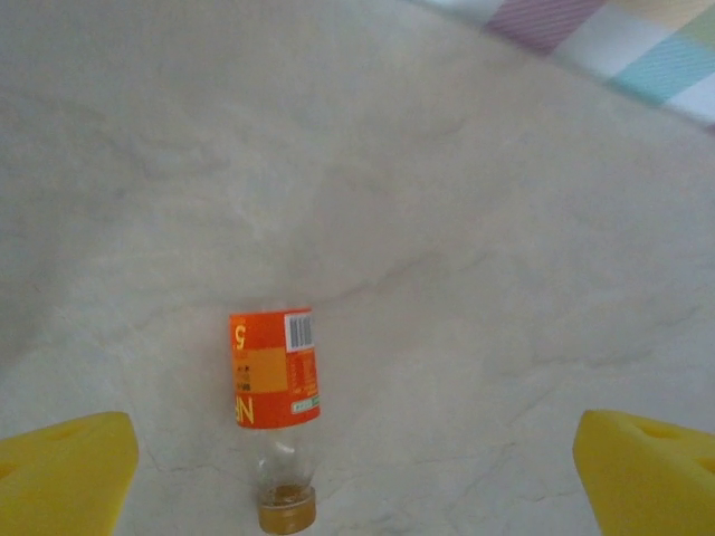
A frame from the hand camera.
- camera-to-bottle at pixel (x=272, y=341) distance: 286 millimeters
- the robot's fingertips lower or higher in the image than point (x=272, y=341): lower
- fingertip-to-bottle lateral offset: left: 52 millimeters
